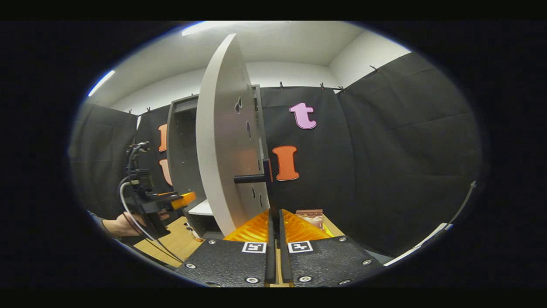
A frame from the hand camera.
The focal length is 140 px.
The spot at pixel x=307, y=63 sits 188.1 centimetres from the camera.
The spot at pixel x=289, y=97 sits 118.8 centimetres from the camera.
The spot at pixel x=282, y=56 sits 173.5 centimetres from the camera.
